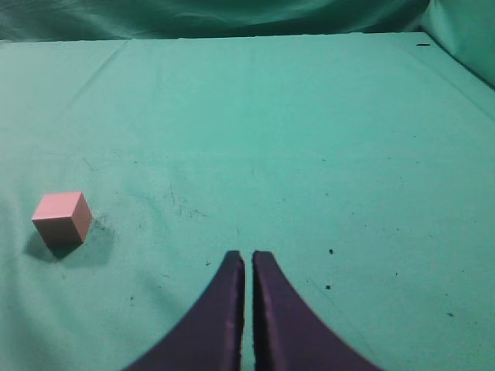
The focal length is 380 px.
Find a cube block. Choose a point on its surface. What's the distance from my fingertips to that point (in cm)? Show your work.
Where the fingertips would meet: pixel (245, 251), depth ≈ 12.1 cm
Cube block: pixel (63, 219), depth ≈ 29.4 cm
Ahead = object depth - fingertip depth = 29.4 - 12.1 = 17.3 cm
Right of the fingertips ≈ -14.2 cm
Down from the fingertips ≈ 1.1 cm
Straight-line distance = √(ahead² + right² + down²) = √(17.3² + (-14.2)² + 1.1²) = 22.4 cm
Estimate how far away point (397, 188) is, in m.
0.34
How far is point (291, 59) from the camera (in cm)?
57.7
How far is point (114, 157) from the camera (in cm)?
40.5
